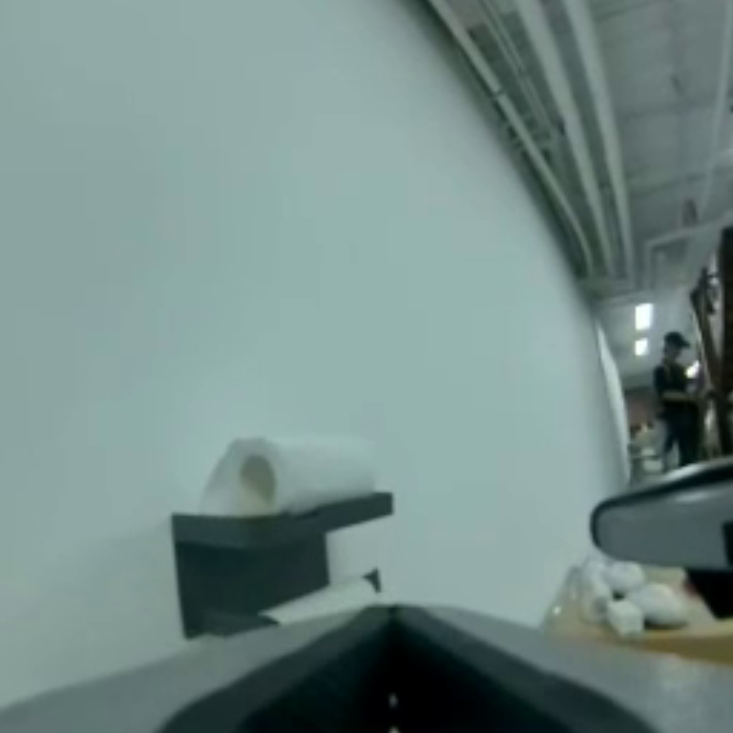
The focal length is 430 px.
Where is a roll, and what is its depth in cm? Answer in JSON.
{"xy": [267, 473], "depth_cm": 28.7}
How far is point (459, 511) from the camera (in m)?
0.717
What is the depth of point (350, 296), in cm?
54.7
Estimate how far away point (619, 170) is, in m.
2.042
